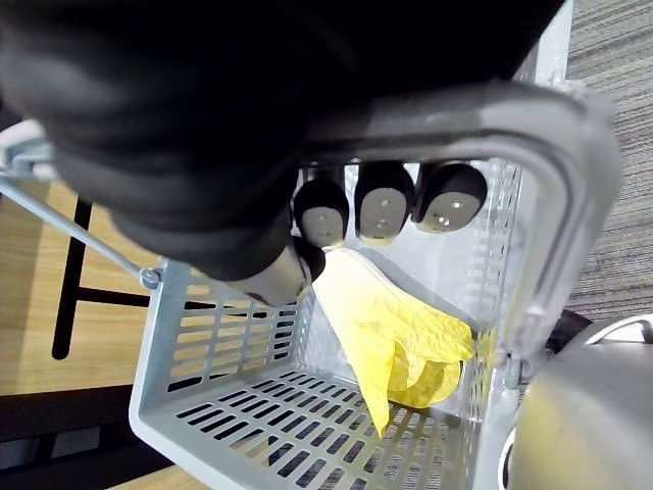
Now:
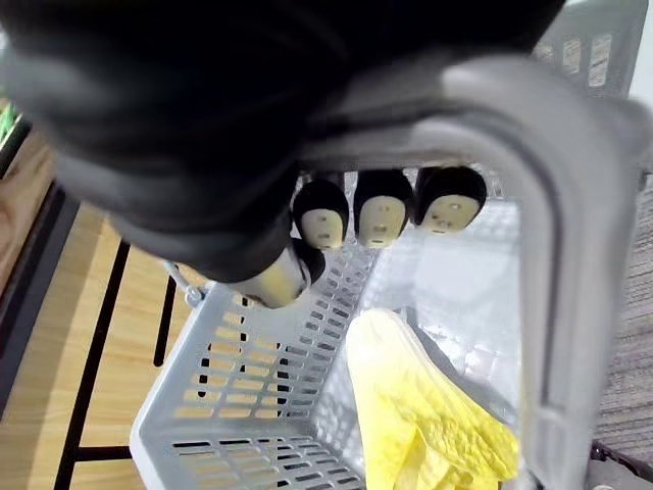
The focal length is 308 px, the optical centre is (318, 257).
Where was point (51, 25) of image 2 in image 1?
on the gripper
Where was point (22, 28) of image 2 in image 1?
on the gripper
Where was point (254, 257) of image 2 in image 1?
on the gripper
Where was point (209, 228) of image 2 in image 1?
on the gripper
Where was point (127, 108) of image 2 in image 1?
on the gripper
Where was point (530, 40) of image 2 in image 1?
on the gripper
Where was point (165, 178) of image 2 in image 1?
on the gripper
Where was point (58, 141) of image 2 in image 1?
on the gripper
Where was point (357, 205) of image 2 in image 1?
on the gripper
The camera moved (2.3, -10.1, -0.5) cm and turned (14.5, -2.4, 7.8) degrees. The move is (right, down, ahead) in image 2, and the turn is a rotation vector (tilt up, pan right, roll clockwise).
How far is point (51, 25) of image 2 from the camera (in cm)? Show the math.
In image 1: it moves with the camera, so can't triangulate
Depth by eye ≈ 3.7 cm
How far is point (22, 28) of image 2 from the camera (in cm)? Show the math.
In image 1: it moves with the camera, so can't triangulate
Depth by eye ≈ 3.7 cm
